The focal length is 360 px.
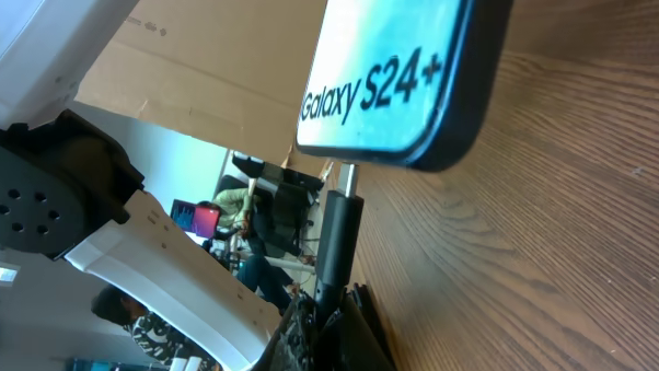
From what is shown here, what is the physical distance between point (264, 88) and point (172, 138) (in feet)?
9.236

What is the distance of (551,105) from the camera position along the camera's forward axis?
309 mm

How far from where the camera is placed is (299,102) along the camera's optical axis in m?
0.820

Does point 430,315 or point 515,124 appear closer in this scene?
point 515,124

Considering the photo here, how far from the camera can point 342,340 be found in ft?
0.222

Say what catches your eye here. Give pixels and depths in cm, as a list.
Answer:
- connector (338, 233): 8.9 cm

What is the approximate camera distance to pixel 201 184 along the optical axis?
3435 mm

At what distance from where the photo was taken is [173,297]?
28.9 cm

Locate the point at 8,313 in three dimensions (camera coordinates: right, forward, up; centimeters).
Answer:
(-340.1, 378.2, -135.6)

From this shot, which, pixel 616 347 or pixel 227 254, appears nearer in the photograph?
pixel 616 347

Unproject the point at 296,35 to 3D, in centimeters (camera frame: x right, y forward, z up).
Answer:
(-7.2, 76.8, 32.6)

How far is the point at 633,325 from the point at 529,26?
294 millimetres

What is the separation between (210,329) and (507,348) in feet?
0.806

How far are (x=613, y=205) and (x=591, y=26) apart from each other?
15.9cm

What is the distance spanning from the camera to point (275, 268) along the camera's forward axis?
226.8cm

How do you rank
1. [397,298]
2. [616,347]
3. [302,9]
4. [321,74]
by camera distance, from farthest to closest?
1. [302,9]
2. [397,298]
3. [616,347]
4. [321,74]

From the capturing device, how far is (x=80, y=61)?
226mm

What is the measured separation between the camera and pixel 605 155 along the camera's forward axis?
0.825 feet
